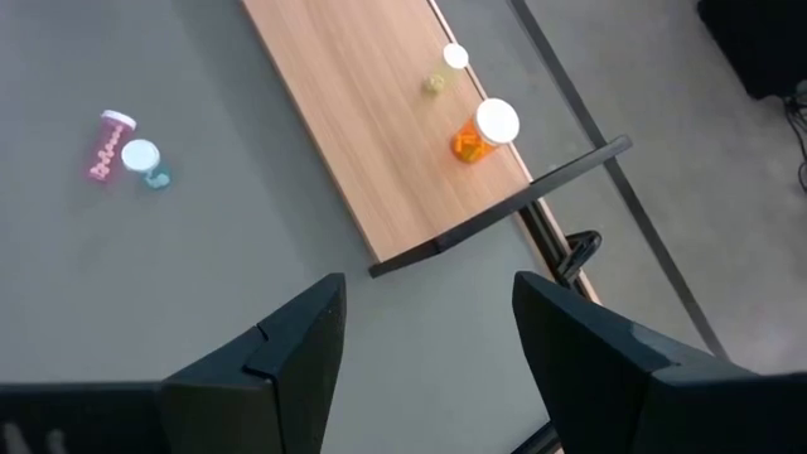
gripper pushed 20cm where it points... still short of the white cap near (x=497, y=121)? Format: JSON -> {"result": true}
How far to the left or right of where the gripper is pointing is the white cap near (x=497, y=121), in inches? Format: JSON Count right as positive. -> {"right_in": 3.1}
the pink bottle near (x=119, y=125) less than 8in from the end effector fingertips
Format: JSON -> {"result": false}
